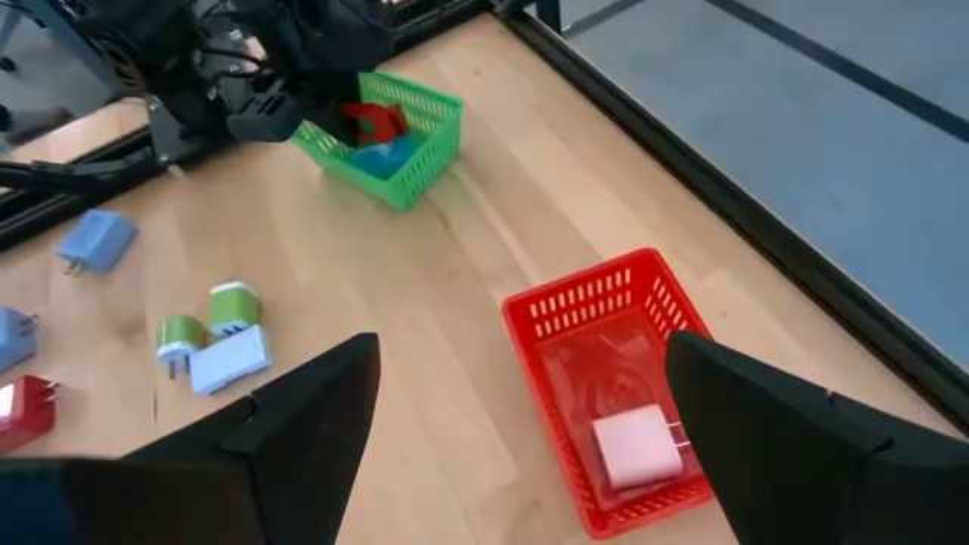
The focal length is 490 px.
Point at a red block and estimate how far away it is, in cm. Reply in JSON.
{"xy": [28, 392], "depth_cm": 40.5}
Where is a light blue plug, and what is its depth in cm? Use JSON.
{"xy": [93, 247], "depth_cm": 48.1}
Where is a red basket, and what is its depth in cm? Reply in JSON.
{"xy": [594, 320], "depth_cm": 37.0}
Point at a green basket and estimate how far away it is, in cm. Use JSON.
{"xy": [432, 108], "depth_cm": 47.6}
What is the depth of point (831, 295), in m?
0.341
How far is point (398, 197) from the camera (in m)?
0.446
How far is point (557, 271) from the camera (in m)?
0.404
